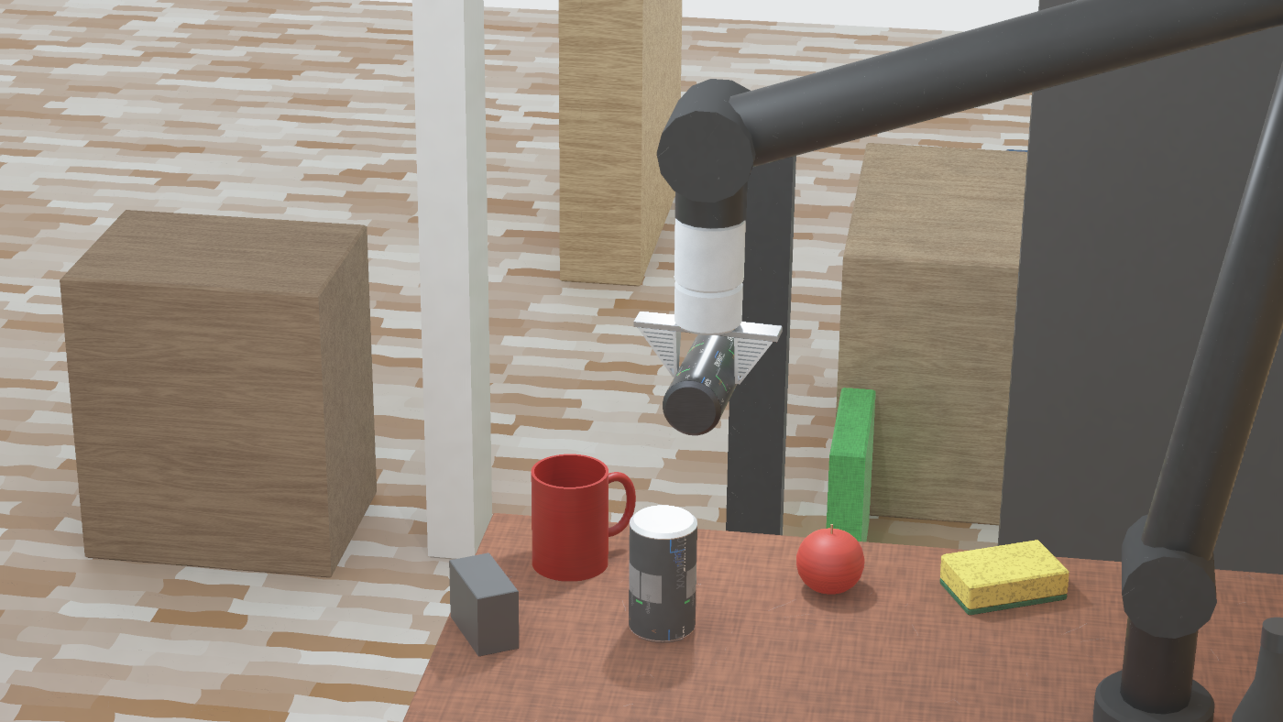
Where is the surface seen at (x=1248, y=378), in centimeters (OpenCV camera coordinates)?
(52.0, 1.5, 217.7)

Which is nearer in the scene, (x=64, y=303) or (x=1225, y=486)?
(x=1225, y=486)

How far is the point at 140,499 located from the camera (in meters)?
3.909

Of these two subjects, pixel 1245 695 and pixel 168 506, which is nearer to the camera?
pixel 1245 695

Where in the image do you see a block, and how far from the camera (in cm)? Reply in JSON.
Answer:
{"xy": [484, 604], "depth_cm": 244.7}

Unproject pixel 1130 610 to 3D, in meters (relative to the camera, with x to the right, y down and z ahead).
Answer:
(0.436, 0.223, 2.268)

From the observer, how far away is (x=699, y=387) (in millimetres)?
2227

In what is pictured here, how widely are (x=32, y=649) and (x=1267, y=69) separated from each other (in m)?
1.925

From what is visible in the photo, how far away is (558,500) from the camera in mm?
2570

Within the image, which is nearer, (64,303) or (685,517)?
(685,517)

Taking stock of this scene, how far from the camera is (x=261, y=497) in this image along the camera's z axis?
387.5cm

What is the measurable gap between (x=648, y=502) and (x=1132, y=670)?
1890 mm

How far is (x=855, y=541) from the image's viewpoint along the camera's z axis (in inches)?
101.39

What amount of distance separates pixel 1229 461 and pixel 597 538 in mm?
684

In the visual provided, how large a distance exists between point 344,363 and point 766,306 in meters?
0.767

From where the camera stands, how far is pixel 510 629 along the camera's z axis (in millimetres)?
2470

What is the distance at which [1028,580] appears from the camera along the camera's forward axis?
2.556m

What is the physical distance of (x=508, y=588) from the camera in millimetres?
2460
